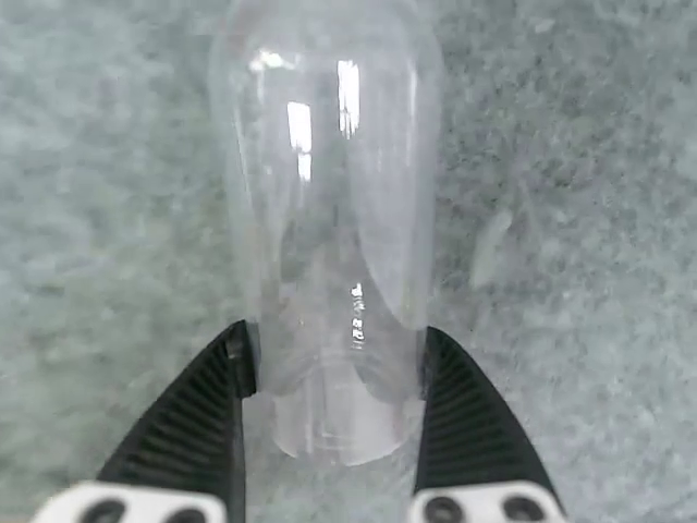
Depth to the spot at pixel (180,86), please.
That's 144 mm.

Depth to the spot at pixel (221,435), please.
That's 96 mm.

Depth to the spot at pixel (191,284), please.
That's 161 mm.

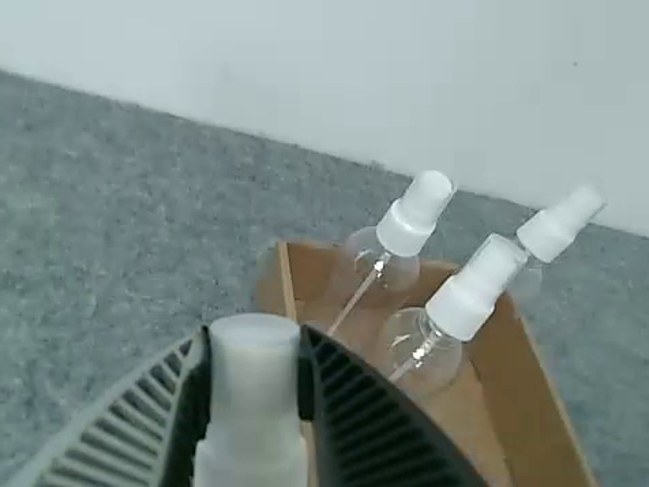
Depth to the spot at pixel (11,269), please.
That's 394 mm.

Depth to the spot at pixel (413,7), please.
That's 506 mm.

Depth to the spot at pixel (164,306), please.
That's 416 mm.

